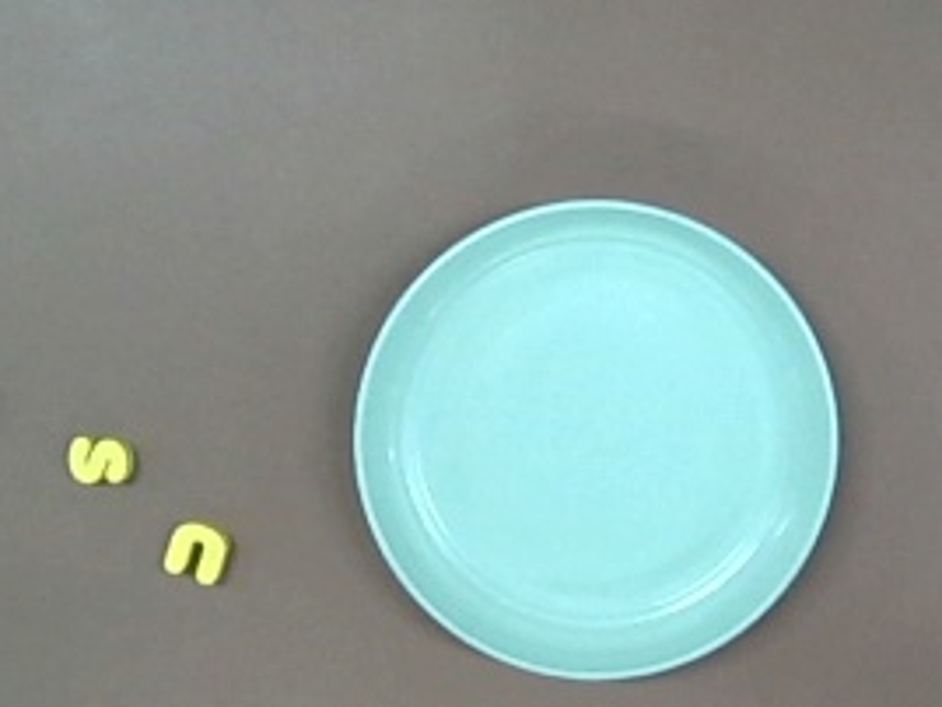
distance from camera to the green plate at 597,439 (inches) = 22.7
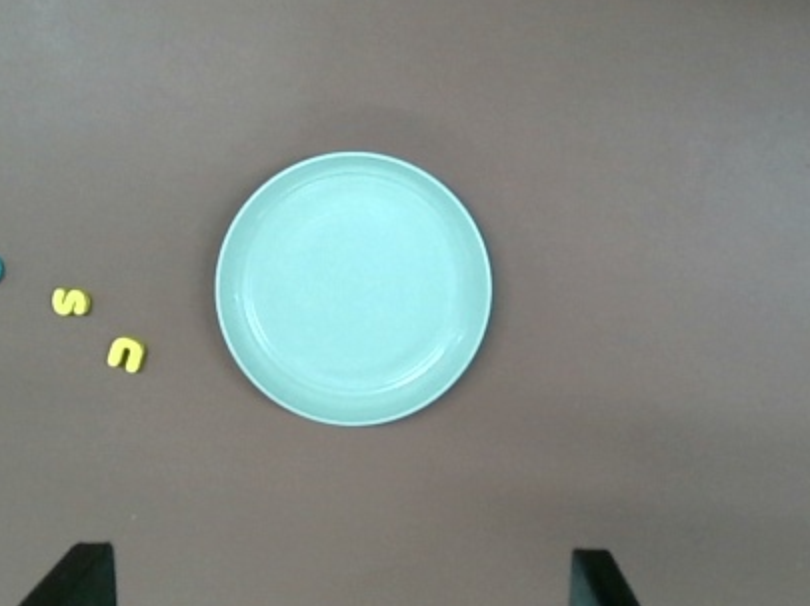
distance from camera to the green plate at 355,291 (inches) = 22.7
